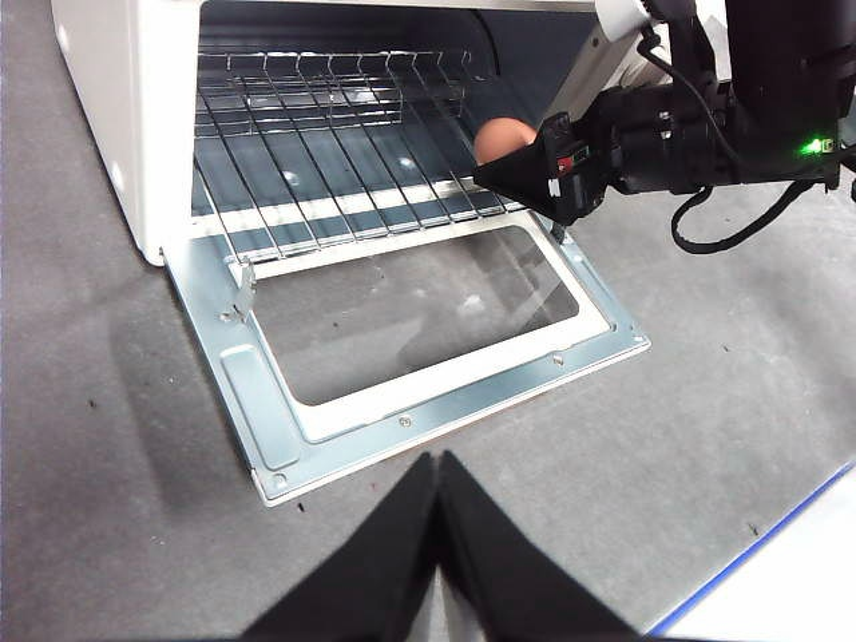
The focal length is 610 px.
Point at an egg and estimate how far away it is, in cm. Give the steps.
Location: (504, 137)
Endpoints: (474, 147), (528, 124)
Apparent size = √((528 - 474)² + (147 - 124)²) = 59 px
Actual size ≈ 4.2 cm
Depth = focal length · actual size / apparent size = 610 · 4.2 / 59 = 43.4 cm
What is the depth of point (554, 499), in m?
0.40
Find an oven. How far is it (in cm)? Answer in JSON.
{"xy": [119, 119], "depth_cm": 30.5}
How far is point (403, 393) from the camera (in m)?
0.35
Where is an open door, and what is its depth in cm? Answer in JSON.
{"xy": [416, 321], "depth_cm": 43.5}
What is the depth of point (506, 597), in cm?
7.1
